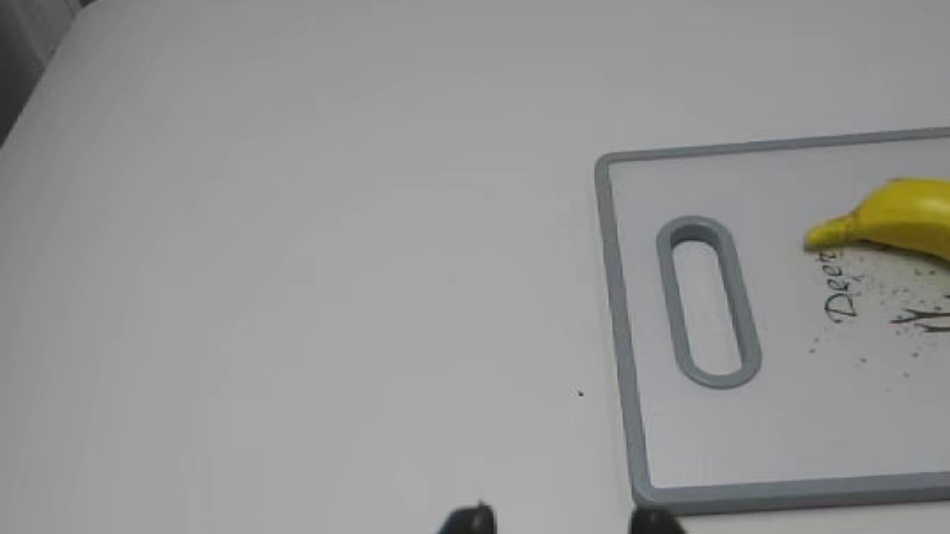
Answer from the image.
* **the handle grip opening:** 3.9 centimeters
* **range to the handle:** 46.4 centimeters
